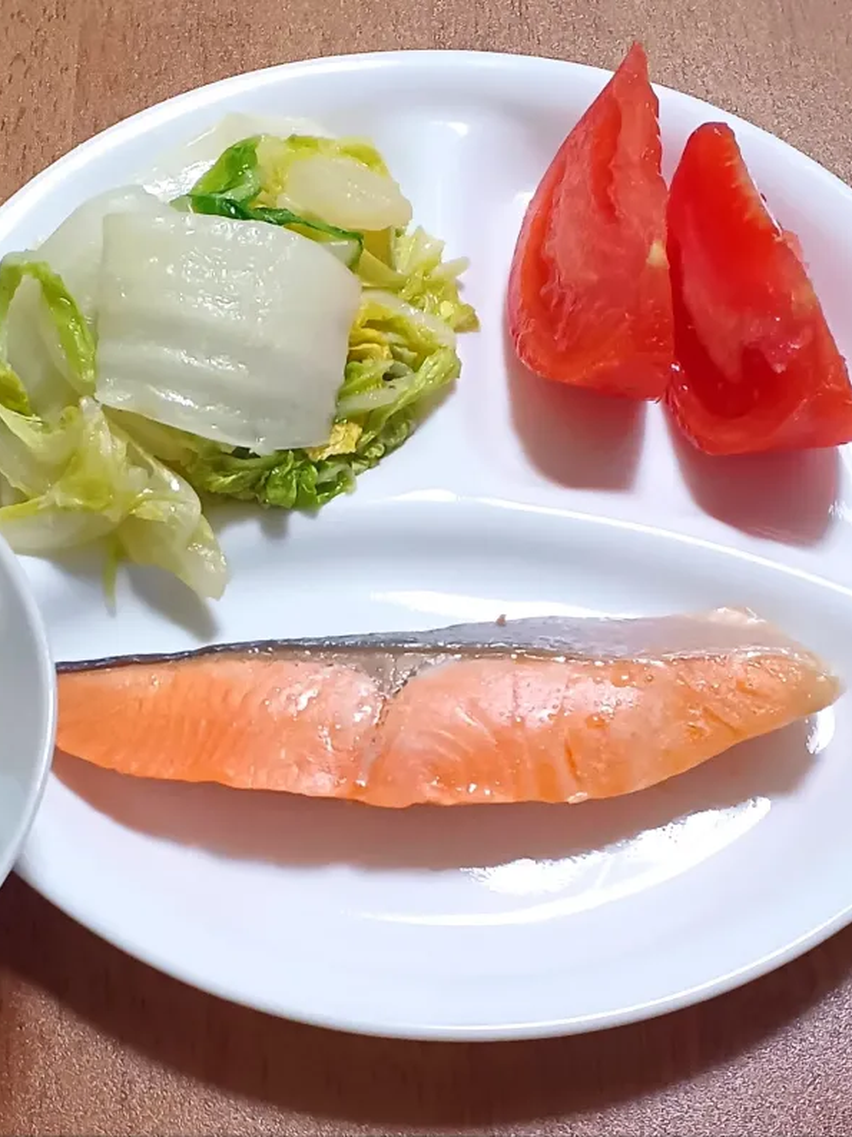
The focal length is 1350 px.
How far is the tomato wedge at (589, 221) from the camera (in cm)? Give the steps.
Endpoints: (636, 44), (633, 399)
Real size ≈ 7.9 cm
Apparent size = √((636 - 633)² + (399 - 44)²) = 355 px
Distance from the camera = focal length · real size / apparent size = 1350 · 7.9 / 355 = 30.0 cm
